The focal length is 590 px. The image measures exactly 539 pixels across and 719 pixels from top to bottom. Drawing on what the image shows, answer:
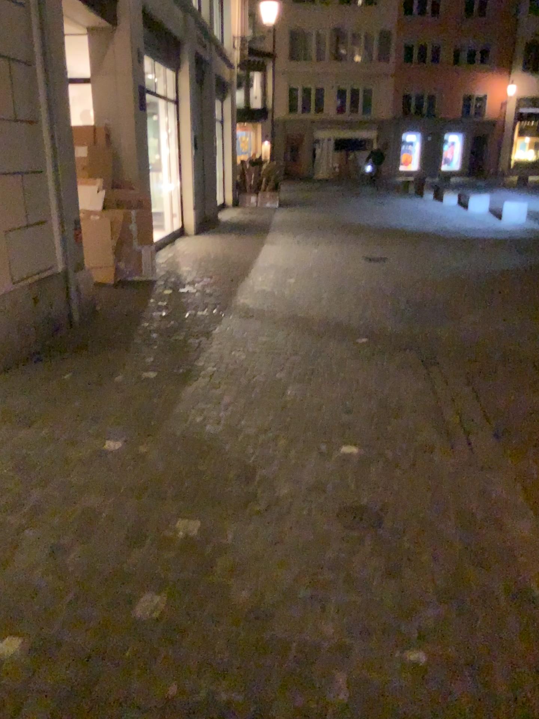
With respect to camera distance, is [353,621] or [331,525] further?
[331,525]

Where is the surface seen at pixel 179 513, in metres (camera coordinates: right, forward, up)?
(-0.36, 2.38, -0.65)

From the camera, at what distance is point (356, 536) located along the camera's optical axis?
2.28m

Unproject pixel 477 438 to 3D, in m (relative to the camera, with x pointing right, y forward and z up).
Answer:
(1.11, 3.15, -0.46)

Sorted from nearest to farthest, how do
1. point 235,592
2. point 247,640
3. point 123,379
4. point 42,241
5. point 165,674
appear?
1. point 165,674
2. point 247,640
3. point 235,592
4. point 123,379
5. point 42,241

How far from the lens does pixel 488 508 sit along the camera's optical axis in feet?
8.18

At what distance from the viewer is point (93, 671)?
1.65m

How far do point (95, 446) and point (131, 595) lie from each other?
1.12 metres

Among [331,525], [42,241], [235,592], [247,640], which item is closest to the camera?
[247,640]

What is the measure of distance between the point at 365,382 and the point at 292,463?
4.14ft

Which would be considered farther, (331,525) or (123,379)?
(123,379)

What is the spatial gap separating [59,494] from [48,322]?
7.51 ft

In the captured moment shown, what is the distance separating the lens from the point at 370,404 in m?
3.56

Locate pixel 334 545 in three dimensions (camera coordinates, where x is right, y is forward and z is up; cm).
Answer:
(25, 222, -73)

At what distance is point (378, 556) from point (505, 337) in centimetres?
320

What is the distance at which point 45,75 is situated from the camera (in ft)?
13.8

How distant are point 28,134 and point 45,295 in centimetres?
112

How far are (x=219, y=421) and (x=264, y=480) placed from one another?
0.68 meters

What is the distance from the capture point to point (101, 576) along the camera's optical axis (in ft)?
6.61

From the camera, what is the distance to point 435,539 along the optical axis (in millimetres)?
2271

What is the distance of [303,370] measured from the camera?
407 cm

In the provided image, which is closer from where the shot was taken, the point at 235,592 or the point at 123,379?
the point at 235,592

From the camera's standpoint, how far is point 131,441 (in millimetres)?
2998
